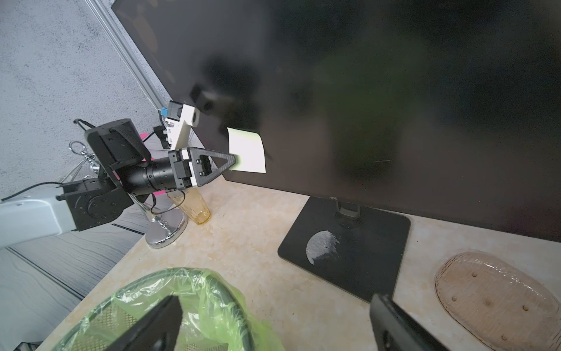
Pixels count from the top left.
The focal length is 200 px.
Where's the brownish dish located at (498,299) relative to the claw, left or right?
That's right.

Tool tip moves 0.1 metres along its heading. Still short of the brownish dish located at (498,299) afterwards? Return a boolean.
true

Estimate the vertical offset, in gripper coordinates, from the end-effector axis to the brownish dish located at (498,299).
It's 0.205 metres down.

